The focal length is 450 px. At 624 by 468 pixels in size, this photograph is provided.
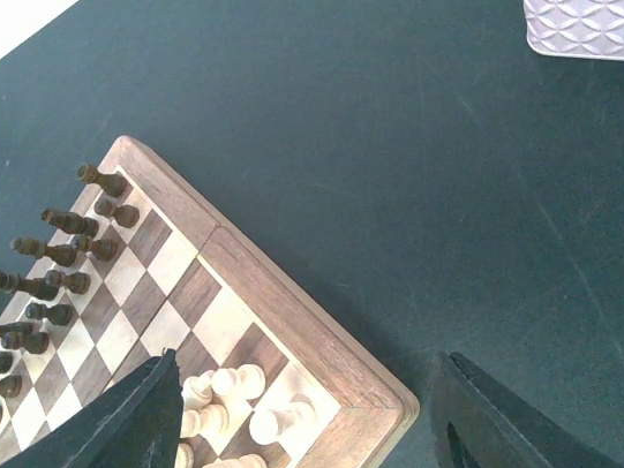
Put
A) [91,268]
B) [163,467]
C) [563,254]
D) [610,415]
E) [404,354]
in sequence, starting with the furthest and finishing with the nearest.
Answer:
1. [91,268]
2. [404,354]
3. [563,254]
4. [610,415]
5. [163,467]

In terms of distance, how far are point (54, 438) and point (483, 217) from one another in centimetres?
19.8

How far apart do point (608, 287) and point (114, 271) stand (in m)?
0.276

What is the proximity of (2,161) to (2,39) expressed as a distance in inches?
9.25

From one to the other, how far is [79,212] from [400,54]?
0.261 m

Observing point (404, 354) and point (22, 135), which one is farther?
point (22, 135)

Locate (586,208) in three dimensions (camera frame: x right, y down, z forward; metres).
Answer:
(0.117, -0.011, 0.196)

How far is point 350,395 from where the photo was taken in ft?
0.651

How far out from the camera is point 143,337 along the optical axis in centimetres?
26.8

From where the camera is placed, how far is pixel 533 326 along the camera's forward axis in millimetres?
194

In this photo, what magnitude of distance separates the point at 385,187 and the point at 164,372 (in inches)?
7.15

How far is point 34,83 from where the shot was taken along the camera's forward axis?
50.5cm

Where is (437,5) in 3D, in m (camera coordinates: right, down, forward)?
(0.073, -0.133, 0.261)

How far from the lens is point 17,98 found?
517 mm

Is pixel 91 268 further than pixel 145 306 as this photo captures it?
Yes

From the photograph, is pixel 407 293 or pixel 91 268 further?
pixel 91 268

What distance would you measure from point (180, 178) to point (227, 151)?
1.52 inches

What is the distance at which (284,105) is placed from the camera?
0.978ft

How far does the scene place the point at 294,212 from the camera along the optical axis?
0.270m

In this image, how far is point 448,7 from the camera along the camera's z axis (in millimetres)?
257

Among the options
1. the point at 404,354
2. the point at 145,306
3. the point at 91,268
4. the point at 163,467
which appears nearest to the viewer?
the point at 163,467

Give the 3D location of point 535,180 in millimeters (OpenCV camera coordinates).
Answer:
(102, -25, 209)

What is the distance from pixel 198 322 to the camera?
9.85 inches
